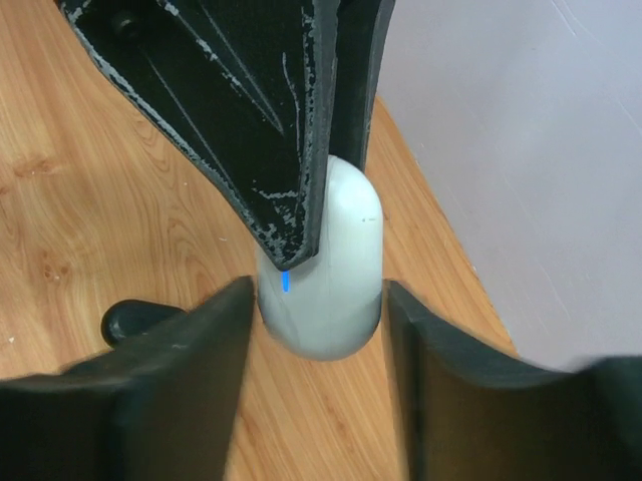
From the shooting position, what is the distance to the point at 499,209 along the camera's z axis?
1.626 ft

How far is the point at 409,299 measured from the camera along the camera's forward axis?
4.88 inches

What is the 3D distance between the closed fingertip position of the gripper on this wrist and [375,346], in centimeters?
30.5

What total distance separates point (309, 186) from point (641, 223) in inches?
16.01

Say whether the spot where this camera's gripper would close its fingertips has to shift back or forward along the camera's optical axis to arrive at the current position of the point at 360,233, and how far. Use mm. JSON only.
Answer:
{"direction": "back", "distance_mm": 28}

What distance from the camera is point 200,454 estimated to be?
9.8cm

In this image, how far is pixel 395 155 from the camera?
564 mm

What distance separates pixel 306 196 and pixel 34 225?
317 millimetres

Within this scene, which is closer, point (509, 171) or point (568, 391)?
point (568, 391)

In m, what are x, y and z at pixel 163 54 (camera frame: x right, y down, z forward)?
(-0.039, -0.047, 0.108)

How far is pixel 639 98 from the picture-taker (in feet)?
1.188

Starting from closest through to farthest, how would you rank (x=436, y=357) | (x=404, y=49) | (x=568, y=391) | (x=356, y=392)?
1. (x=568, y=391)
2. (x=436, y=357)
3. (x=356, y=392)
4. (x=404, y=49)

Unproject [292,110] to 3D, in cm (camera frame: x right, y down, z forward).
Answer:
(-0.7, -3.1, 10.3)

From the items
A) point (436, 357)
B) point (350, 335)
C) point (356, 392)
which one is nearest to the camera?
point (436, 357)

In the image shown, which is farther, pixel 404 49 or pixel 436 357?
pixel 404 49

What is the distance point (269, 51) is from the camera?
0.100 meters

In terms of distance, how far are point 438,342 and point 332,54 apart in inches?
2.71

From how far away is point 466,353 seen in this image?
0.265 feet

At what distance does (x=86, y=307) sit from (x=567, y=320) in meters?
0.470

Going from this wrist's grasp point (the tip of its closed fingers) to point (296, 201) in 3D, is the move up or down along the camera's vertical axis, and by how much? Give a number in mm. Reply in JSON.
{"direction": "up", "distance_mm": 27}

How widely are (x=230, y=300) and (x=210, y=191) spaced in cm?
31.4

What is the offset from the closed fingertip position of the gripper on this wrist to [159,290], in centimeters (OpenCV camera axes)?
(-13.3, 2.4, 21.4)

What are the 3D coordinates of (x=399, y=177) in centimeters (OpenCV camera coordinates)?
(10.2, -8.0, 54.9)

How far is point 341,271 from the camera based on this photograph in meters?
0.124

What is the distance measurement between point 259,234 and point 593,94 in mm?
407

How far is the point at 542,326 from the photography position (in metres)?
0.488

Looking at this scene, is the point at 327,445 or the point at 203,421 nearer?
the point at 203,421
